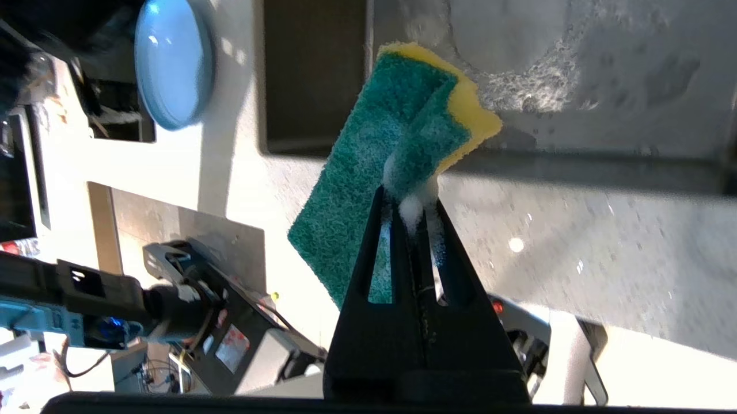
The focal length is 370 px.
How far back from the lens is the point at column 451, row 25? (in centimeters) Use a full sentence.
The camera sees the point at column 451, row 25 at a depth of 50 cm.

Please tell me the depth of the point at column 236, row 149 as seen from the camera. (in centimeters) Use a full sentence.
From where the picture was taken, the point at column 236, row 149 is about 51 cm away.

Which is farther away in this picture, the point at column 155, row 37 or the point at column 448, row 179? Use a full sentence.
Between the point at column 155, row 37 and the point at column 448, row 179, the one lying at greater depth is the point at column 155, row 37.

Is the point at column 122, row 33 farther from the camera than the point at column 56, row 211? Answer yes or no.
No

What's the camera's distance to the point at column 258, row 250? (in centimeters) Use a full sentence.
The point at column 258, row 250 has a depth from the camera of 191 cm.

